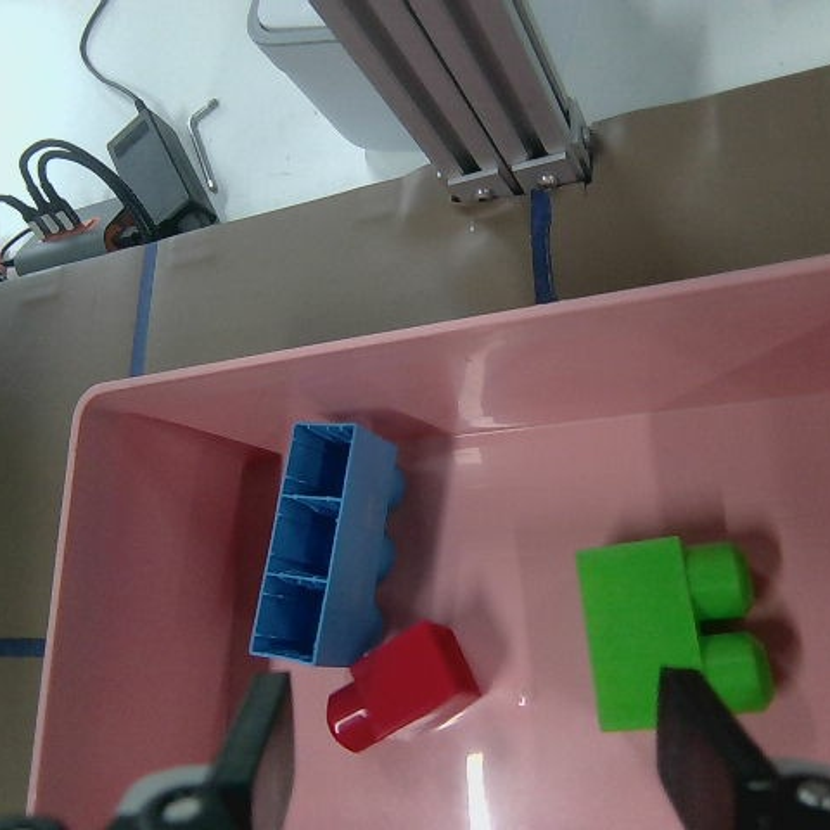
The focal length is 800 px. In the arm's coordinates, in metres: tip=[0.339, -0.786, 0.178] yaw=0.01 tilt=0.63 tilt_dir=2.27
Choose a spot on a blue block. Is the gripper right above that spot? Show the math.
Blue block: pixel (324, 578)
Spot straight below the gripper: (620, 706)
Gap right in the picture ≈ -0.119 m
Gap up in the picture ≈ 0.054 m
Picture right, in the arm's axes = (cos(yaw), sin(yaw)) = (cos(0.01), sin(0.01)) = (1.000, 0.010)
Picture up, in the arm's axes = (-sin(yaw), cos(yaw)) = (-0.010, 1.000)
Move = gap right × picture right + gap up × picture up = -0.119 × (1.000, 0.010) + 0.054 × (-0.010, 1.000) = (-0.120, 0.053) m
Target = tip + move = (0.339, -0.786) + (-0.120, 0.053) = (0.219, -0.733) m
Length of the move = √((-0.120)² + 0.053²) = 0.131 m
Lined up (within 0.02 m)? 0.131 ≥ 0.02, so no
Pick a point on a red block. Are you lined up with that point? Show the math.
Red block: pixel (415, 682)
Spot straight below the gripper: (620, 706)
Gap right in the picture ≈ -0.083 m
Gap up in the picture ≈ 0.011 m
Picture right, in the arm's axes = (cos(yaw), sin(yaw)) = (cos(0.01), sin(0.01)) = (1.000, 0.010)
Picture up, in the arm's axes = (-sin(yaw), cos(yaw)) = (-0.010, 1.000)
Move = gap right × picture right + gap up × picture up = -0.083 × (1.000, 0.010) + 0.011 × (-0.010, 1.000) = (-0.083, 0.010) m
Target = tip + move = (0.339, -0.786) + (-0.083, 0.010) = (0.256, -0.776) m
Length of the move = √((-0.083)² + 0.010²) = 0.084 m
Lined up (within 0.02 m)? 0.084 ≥ 0.02, so no
